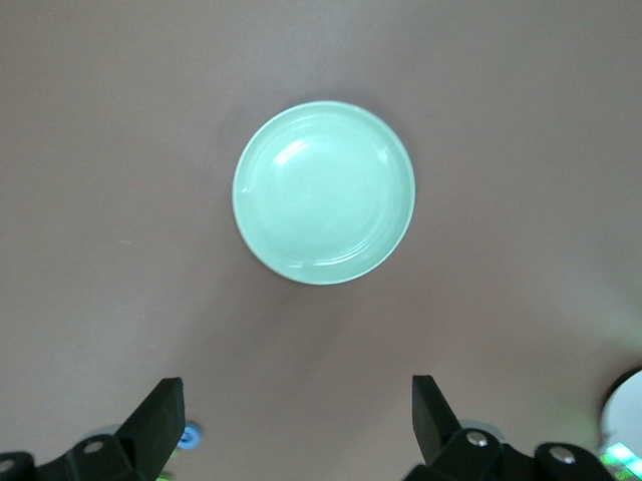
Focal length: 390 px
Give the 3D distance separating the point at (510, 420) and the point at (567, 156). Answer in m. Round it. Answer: 0.37 meters
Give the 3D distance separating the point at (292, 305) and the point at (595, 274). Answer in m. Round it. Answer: 0.40 meters
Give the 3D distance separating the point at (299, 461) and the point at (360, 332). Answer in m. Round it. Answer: 0.21 meters
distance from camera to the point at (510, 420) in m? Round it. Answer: 0.55 meters
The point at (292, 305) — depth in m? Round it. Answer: 0.47 meters
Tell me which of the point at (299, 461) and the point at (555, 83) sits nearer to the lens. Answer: The point at (555, 83)
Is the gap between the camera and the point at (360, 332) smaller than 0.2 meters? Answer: No
